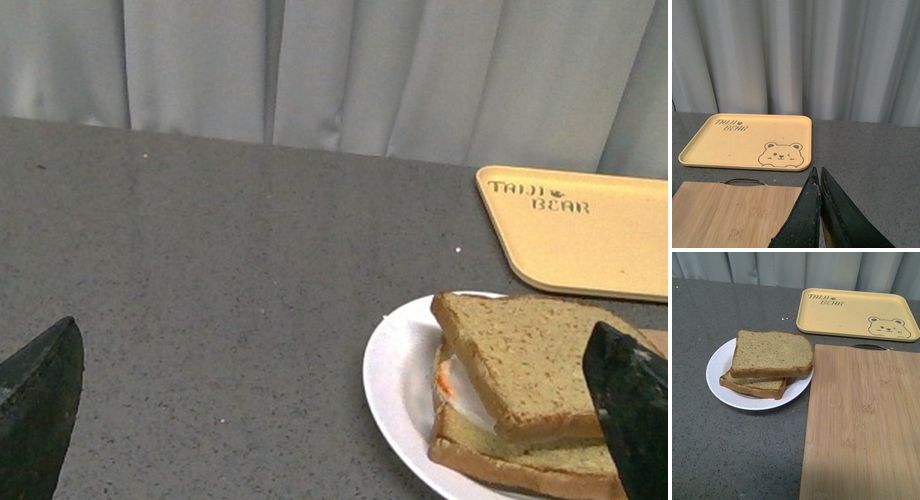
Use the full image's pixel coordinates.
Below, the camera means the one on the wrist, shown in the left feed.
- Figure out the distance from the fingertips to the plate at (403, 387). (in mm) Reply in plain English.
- It measures 328 millimetres.
